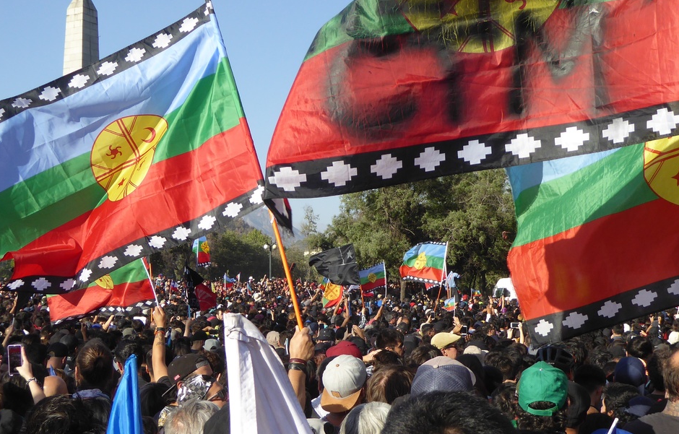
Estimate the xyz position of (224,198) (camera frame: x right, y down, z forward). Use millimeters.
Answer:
(-1101, -173, 6772)

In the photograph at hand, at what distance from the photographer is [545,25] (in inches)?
184

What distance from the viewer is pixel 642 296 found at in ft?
18.9

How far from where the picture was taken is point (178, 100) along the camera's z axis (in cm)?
728

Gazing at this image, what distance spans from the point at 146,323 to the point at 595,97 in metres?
12.9

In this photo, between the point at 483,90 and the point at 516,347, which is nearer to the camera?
the point at 483,90

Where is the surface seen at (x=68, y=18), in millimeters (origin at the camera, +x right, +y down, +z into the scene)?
(-14549, -10684, 38090)

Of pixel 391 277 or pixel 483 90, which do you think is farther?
pixel 391 277

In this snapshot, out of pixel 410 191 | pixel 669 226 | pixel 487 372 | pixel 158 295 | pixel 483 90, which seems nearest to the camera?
pixel 483 90

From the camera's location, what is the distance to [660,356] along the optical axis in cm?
579

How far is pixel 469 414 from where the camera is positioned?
1.76m

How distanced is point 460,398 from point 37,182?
6.49 m

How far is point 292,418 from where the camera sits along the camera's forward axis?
2384 mm

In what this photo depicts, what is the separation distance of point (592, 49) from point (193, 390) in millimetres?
3709

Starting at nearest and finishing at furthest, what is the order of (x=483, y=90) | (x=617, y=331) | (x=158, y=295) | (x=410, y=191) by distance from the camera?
(x=483, y=90)
(x=617, y=331)
(x=158, y=295)
(x=410, y=191)

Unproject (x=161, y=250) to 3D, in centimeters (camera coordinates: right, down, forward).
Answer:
(-174, 33, 692)

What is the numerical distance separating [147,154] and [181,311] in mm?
13466

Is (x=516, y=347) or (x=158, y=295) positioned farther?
(x=158, y=295)

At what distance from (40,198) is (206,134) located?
1.85 m

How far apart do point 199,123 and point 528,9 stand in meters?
3.65

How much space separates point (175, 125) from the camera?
23.7ft

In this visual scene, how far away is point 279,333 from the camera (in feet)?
34.6

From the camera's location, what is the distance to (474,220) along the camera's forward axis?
142ft
